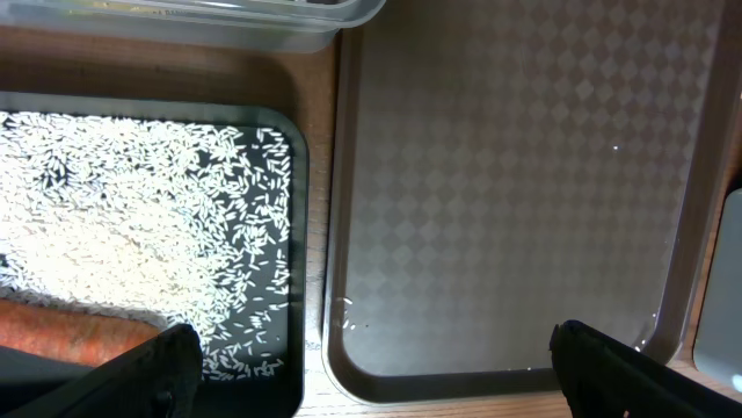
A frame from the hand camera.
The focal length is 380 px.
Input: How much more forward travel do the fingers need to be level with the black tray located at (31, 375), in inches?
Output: The black tray located at (31, 375): 3.2 in.
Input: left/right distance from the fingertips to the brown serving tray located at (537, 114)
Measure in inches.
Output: Roughly 4.5 in to the right for the brown serving tray located at (537, 114).
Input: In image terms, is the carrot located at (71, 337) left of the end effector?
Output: Yes.
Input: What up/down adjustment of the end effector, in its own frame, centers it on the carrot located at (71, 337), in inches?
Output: The gripper's vertical error to the carrot located at (71, 337), expressed in its own frame, is 3.2 in down.
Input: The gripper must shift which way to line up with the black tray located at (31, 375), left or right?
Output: That's left.
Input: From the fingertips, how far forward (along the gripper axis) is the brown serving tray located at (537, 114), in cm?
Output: It's 19.6 cm.
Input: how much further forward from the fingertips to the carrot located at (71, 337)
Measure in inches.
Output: The carrot located at (71, 337) is 3.3 in ahead.
